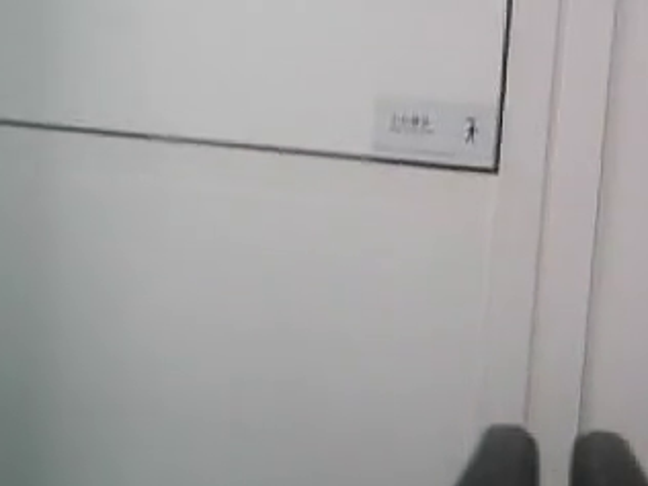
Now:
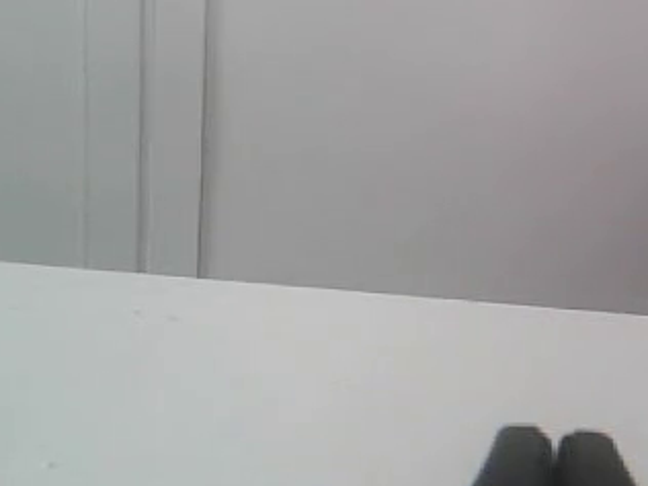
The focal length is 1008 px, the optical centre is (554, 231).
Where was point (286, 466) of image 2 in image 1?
out of view
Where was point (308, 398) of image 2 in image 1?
out of view
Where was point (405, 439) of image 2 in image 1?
out of view
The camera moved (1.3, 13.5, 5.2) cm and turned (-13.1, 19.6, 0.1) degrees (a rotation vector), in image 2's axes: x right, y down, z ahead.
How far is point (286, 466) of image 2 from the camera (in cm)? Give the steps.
Match in image 1: out of view, so can't triangulate
Depth by eye ≈ 49.2 cm
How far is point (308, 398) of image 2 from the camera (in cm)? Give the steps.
Match in image 1: out of view, so can't triangulate
Depth by eye ≈ 55.5 cm
